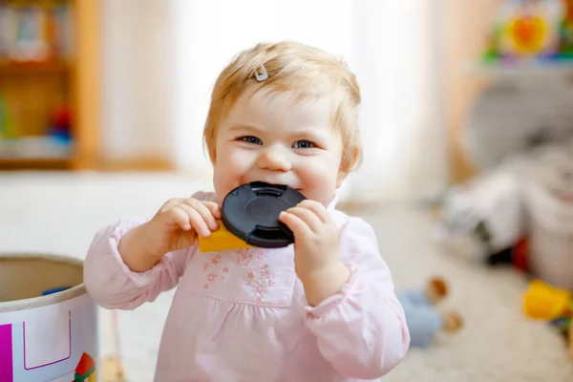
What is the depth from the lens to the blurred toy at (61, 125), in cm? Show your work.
Edge pixels: (63, 103), (62, 140)
True size parallel to the image plane ≈ 17.3 cm
Size in the image = √((63 - 62)² + (140 - 103)²) = 37 px
Focal length ≈ 680 px
Distance = focal length · true size / size in the image = 680 · 17.3 / 37 = 317.9 cm
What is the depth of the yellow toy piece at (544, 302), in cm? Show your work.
Edge pixels: (522, 299), (572, 299)
True size parallel to the image plane ≈ 10.4 cm
Size in the image = 572 - 522 = 50 px
Distance = focal length · true size / size in the image = 680 · 10.4 / 50 = 141.4 cm
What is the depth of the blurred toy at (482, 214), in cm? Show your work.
Edge pixels: (484, 173), (484, 263)
True size parallel to the image plane ≈ 24.0 cm
Size in the image = 263 - 173 = 90 px
Distance = focal length · true size / size in the image = 680 · 24.0 / 90 = 181.3 cm
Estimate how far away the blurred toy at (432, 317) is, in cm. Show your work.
Edge pixels: (401, 291), (425, 346)
True size parallel to the image plane ≈ 11.8 cm
Size in the image = √((425 - 401)² + (346 - 291)²) = 60 px
Distance = focal length · true size / size in the image = 680 · 11.8 / 60 = 133.7 cm
